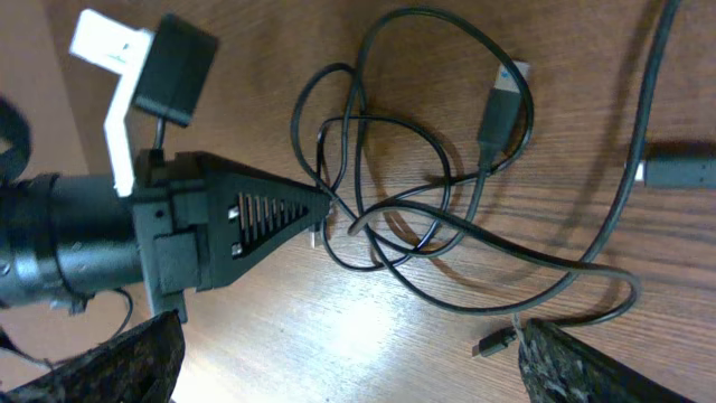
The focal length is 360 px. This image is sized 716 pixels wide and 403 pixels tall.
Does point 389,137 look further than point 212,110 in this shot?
No

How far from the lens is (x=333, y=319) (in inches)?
11.71

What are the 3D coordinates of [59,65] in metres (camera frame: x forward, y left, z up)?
(0.643, 0.528, 0.241)

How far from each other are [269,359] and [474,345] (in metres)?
0.253

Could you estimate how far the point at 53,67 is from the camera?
2.089 feet

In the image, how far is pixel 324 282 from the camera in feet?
0.961

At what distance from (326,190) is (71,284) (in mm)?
146

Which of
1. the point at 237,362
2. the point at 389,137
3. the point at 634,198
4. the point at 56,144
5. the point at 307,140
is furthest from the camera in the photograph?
the point at 56,144

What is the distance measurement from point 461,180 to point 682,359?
118 millimetres

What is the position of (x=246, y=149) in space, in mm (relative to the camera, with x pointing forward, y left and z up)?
(324, 96, 45)

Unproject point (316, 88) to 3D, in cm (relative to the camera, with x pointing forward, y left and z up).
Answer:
(25.0, 2.7, 7.7)

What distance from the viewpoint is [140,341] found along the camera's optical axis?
0.250ft

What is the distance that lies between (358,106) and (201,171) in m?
0.104

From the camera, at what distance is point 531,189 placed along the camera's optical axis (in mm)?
173

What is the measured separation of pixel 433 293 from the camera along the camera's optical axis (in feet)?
0.739

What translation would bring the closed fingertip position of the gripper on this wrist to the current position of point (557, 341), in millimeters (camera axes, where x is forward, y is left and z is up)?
(-16, -45, 4)

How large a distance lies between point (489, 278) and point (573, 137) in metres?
0.084

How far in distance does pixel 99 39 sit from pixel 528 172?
0.196 m

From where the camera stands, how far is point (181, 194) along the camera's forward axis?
16.1 centimetres

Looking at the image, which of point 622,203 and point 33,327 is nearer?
point 622,203

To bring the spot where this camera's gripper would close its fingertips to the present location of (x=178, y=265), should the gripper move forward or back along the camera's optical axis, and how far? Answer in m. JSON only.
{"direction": "forward", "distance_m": 0.071}

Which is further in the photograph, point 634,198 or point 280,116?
point 280,116

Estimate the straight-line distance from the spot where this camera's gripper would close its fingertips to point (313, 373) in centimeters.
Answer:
27.4

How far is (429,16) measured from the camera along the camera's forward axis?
0.186 metres

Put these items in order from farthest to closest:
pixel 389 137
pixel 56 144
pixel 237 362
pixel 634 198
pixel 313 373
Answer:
pixel 56 144, pixel 237 362, pixel 313 373, pixel 389 137, pixel 634 198

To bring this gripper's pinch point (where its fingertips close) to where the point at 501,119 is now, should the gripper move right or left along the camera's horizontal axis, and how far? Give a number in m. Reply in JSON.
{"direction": "right", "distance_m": 0.068}

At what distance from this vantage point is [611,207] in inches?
5.98
